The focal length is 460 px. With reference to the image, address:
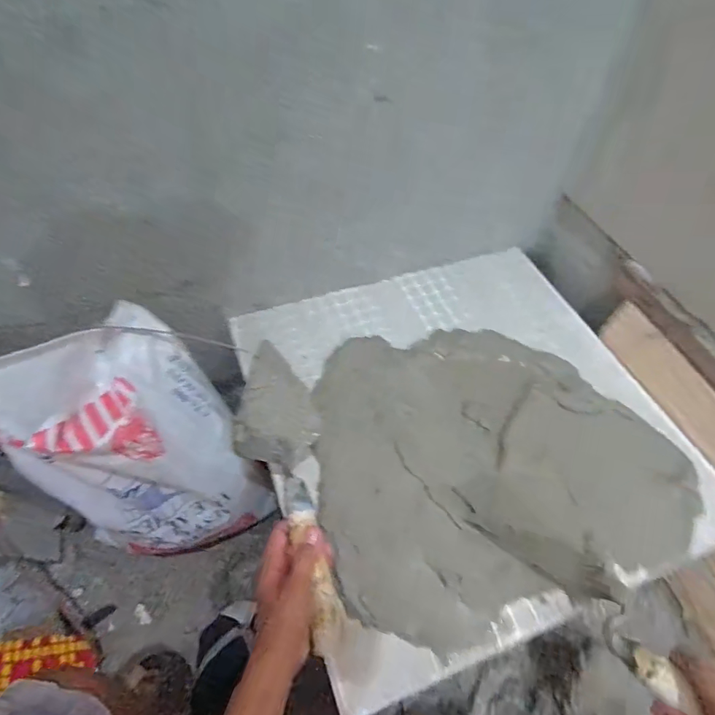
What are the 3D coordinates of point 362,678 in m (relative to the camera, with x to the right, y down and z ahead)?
(0.005, 0.359, 0.511)

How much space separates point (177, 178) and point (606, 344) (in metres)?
0.736

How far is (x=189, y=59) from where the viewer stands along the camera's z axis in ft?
1.874

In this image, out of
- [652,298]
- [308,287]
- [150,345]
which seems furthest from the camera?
[308,287]

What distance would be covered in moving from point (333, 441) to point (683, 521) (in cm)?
47.6

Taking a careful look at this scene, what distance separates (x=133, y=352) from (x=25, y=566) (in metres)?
0.554

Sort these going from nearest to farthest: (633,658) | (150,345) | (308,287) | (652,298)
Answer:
(633,658)
(150,345)
(652,298)
(308,287)

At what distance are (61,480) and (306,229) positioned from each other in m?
0.535

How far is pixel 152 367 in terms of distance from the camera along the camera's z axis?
1.881 ft

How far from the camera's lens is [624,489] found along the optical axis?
0.630m

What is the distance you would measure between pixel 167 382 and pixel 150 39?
400 mm

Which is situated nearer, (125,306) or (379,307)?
(125,306)

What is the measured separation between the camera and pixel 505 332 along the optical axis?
2.736 feet

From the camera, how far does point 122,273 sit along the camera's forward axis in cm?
68.1

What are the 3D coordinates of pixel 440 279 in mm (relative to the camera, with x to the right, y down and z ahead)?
(161, -152, 888)

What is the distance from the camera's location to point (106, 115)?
524mm

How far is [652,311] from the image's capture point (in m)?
0.726

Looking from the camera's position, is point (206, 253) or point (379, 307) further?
point (379, 307)

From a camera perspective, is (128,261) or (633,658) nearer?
(633,658)

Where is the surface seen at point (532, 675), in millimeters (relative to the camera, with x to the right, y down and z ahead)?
(260, 474, 681)

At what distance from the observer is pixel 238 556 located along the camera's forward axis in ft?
2.633

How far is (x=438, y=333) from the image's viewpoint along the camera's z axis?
0.811 m

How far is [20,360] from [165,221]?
296 mm
